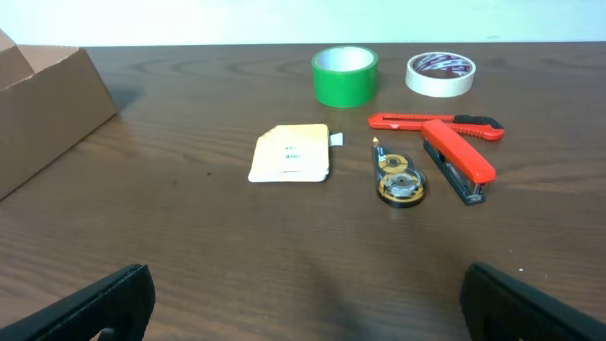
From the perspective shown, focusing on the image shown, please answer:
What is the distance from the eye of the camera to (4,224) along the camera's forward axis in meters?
0.334

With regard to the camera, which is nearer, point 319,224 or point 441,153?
point 319,224

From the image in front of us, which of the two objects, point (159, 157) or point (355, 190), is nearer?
point (355, 190)

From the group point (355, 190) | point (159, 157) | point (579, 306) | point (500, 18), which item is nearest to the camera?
point (579, 306)

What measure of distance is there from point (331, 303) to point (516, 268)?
14.3cm

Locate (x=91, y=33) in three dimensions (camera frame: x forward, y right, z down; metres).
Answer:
(0.708, -0.465, -0.301)

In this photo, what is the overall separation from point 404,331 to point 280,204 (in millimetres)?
153

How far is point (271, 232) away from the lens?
0.959ft

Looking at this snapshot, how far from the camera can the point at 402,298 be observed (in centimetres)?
23.7

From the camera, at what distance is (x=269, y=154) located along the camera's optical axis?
34.6 centimetres

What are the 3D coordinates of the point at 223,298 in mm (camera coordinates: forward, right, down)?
(250, -61, 99)

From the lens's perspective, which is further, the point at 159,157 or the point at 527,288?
the point at 159,157

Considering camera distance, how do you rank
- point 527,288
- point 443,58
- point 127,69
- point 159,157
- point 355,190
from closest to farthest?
point 527,288 < point 355,190 < point 159,157 < point 443,58 < point 127,69

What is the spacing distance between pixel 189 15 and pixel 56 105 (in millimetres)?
332

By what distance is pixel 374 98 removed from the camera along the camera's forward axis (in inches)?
17.52

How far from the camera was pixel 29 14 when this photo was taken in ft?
2.340

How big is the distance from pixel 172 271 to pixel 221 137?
0.616 ft

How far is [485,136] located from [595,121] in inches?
5.21

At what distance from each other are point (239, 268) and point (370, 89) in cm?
28.6

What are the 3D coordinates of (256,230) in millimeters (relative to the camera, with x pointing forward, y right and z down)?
(296, -42, 55)

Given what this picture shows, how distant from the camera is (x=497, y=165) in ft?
1.071

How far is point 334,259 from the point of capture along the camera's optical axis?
0.873 ft

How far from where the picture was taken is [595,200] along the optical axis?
0.928ft
